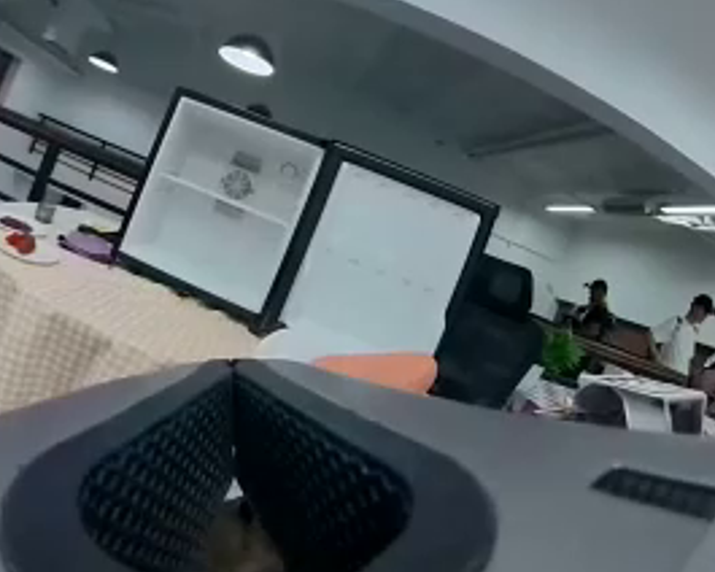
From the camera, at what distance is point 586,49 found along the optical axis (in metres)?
1.81

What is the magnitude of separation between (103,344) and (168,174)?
19.52 inches

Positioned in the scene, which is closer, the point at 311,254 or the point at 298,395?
the point at 298,395

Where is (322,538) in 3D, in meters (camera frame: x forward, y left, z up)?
(0.090, 0.005, -0.056)

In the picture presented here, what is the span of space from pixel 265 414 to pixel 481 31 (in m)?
2.05

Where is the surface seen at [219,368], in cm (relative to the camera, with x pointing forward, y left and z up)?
(10.5, 3.4, -2.3)

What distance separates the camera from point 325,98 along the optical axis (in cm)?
411.4

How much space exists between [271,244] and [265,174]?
0.20 meters

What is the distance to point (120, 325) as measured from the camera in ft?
2.04

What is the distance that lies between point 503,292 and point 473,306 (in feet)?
0.34

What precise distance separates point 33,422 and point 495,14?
2.17 m

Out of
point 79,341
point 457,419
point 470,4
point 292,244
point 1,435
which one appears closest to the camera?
point 1,435

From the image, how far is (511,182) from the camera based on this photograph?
4.87 meters

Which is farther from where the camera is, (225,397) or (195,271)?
(195,271)

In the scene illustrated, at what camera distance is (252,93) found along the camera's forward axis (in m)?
3.96

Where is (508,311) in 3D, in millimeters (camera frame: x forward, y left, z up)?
(1339, -471, -90)

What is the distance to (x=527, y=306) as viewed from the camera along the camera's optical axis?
4.388 ft

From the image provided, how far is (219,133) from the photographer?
1014 millimetres

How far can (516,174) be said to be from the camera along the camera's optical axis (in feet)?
15.92

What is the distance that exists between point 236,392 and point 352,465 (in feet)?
0.13

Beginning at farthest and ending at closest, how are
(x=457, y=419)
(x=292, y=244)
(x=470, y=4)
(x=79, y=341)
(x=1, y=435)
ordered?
(x=470, y=4) → (x=292, y=244) → (x=79, y=341) → (x=457, y=419) → (x=1, y=435)

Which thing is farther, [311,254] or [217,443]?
[311,254]

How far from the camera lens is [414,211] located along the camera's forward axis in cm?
89.3
